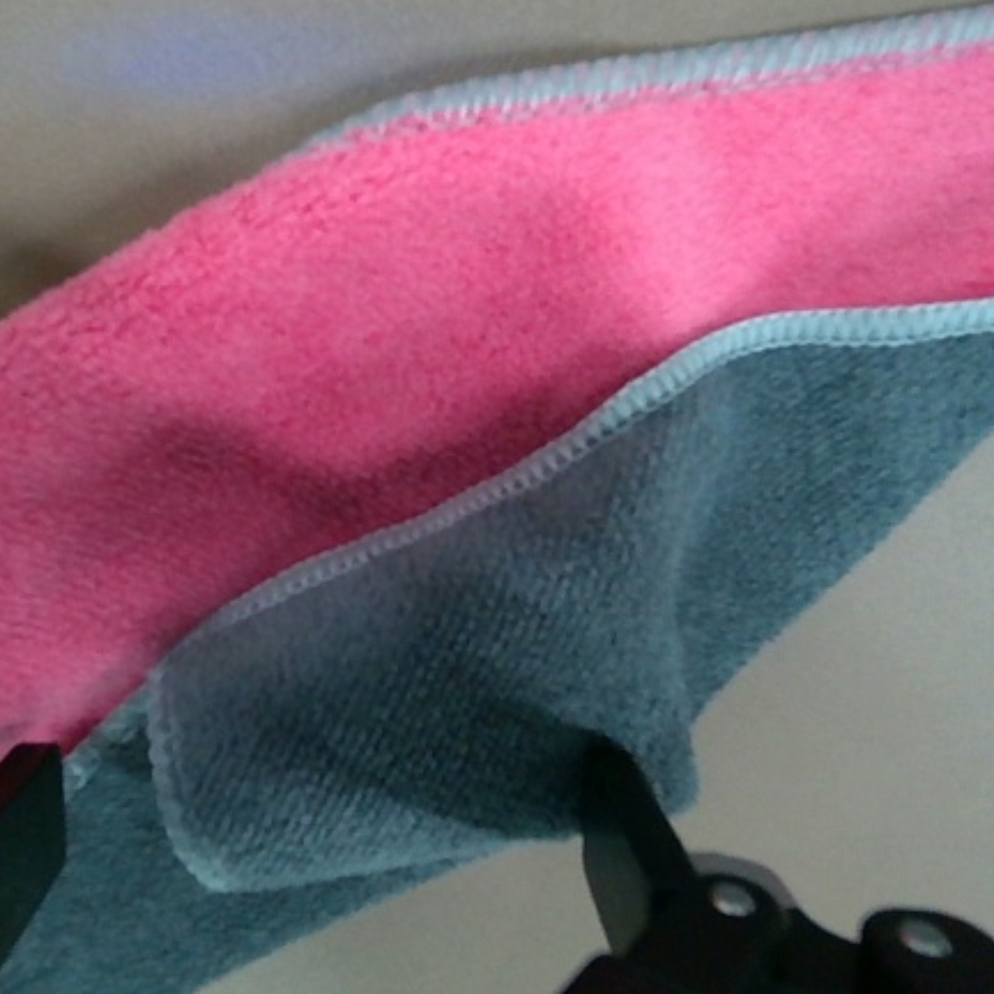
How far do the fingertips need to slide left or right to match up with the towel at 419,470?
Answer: right: 1.5 centimetres
